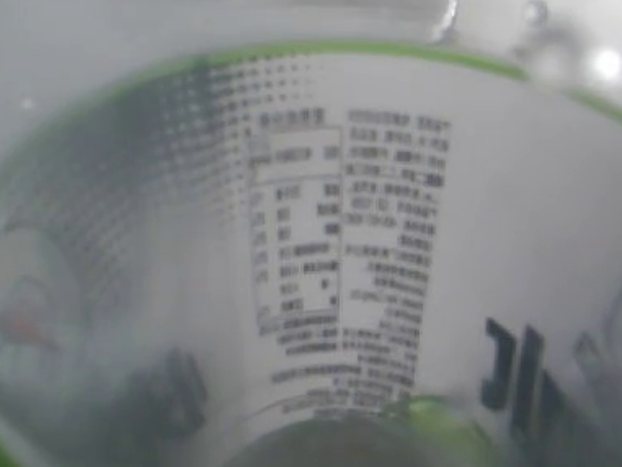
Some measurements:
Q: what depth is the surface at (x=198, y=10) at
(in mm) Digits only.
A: 378
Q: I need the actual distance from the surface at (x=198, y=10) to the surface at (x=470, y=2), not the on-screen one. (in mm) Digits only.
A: 128
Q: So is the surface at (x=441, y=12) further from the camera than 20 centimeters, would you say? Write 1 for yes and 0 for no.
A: 1
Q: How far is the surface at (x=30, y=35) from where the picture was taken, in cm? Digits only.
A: 38.6
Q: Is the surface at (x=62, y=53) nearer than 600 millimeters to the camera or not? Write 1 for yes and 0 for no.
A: 1
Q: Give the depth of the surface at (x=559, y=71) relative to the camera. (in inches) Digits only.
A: 12.2
